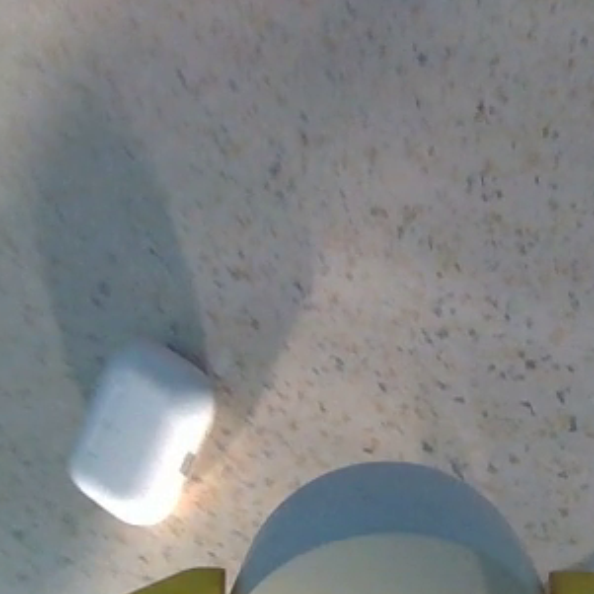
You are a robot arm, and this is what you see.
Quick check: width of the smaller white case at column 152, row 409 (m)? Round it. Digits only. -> 0.04
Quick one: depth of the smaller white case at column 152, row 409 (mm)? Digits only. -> 256
